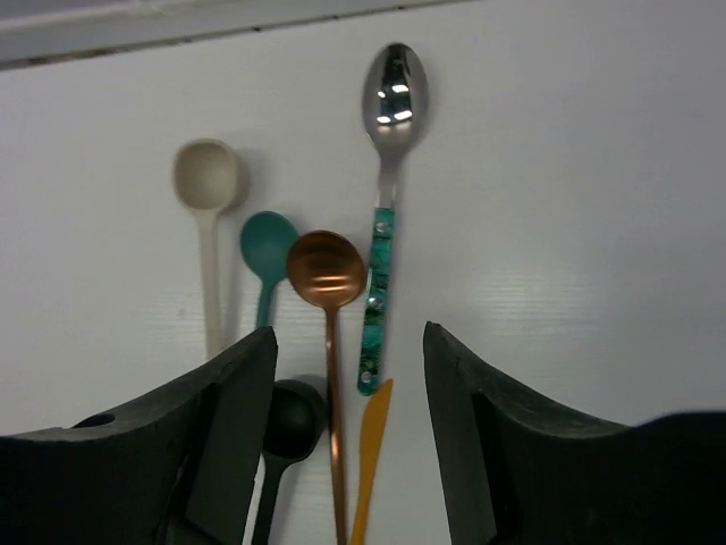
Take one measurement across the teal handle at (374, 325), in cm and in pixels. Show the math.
Actual size ≈ 11.4 cm
Endpoints: (367, 394), (386, 208)
Size in pixels = √((386 - 367)² + (394 - 208)²) = 187 px
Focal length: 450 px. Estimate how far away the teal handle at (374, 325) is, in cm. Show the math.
Depth = focal length · actual size / size in pixels = 450 · 11.4 / 187 = 27.4 cm
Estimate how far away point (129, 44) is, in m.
0.313
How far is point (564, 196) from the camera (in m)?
0.261
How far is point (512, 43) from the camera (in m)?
0.267
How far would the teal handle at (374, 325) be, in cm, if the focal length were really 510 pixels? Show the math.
Depth = focal length · actual size / size in pixels = 510 · 11.4 / 187 = 31.1 cm
